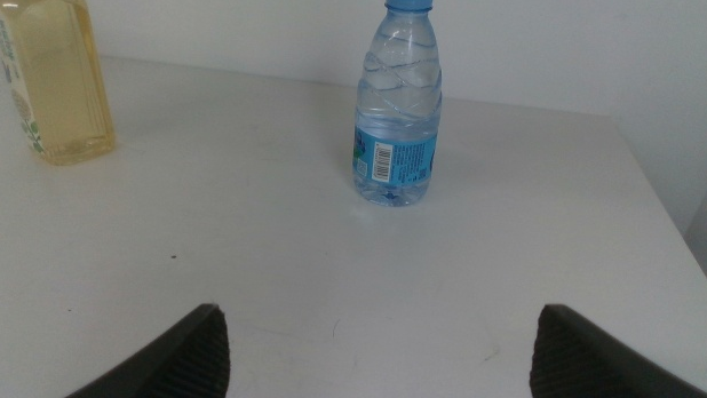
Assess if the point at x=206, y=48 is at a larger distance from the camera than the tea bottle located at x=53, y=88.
yes
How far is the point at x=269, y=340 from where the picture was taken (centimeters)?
about 30.2 cm
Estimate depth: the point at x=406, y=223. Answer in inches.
about 16.1 in
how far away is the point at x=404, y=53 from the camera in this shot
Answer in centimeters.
about 36.1 cm
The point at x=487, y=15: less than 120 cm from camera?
yes
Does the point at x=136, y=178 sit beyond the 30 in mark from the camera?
no
